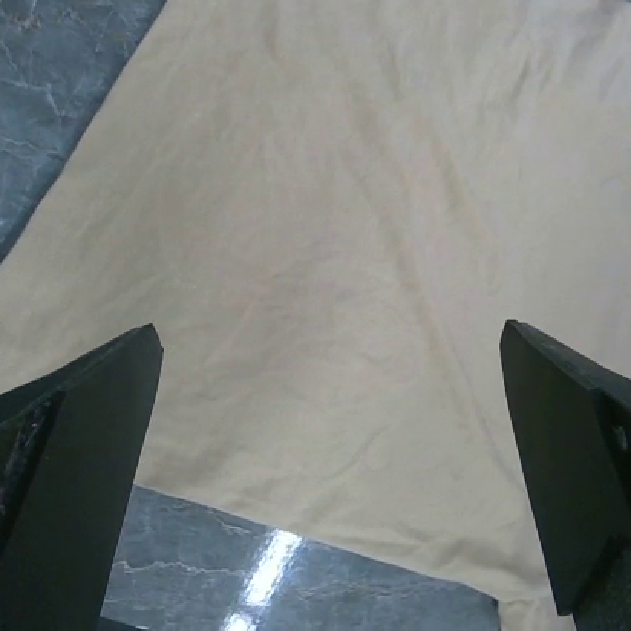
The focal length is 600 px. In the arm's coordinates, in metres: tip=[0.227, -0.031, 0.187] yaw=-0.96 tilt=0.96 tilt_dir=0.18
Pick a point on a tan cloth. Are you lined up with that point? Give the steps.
Tan cloth: pixel (385, 137)
Spot straight below the gripper: (151, 290)
Gap right in the picture ~ 0.142 m
Gap up in the picture ~ 0.089 m
Picture right, in the arm's axes = (cos(yaw), sin(yaw)) = (cos(-0.96), sin(-0.96)) = (0.574, -0.819)
Picture up, in the arm's axes = (-sin(yaw), cos(yaw)) = (0.819, 0.574)
Move = gap right * picture right + gap up * picture up = 0.142 * (0.574, -0.819) + 0.089 * (0.819, 0.574) = (0.154, -0.065) m
Goal = tip + move = (0.227, -0.031) + (0.154, -0.065) = (0.381, -0.096) m
Length of the move = sqrt(0.154**2 + (-0.065)**2) = 0.167 m
Lined up (within 0.02 m)? 0.167 >= 0.02, so no
